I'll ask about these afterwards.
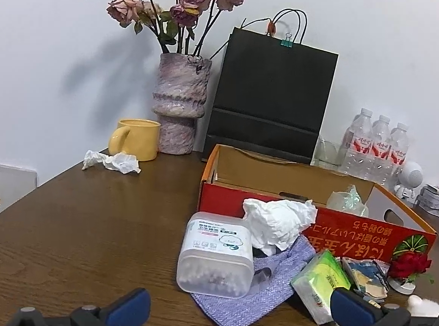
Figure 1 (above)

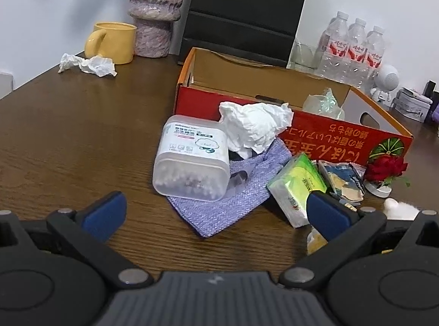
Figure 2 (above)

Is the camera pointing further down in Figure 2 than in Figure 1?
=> yes
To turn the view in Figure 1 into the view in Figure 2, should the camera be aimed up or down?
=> down
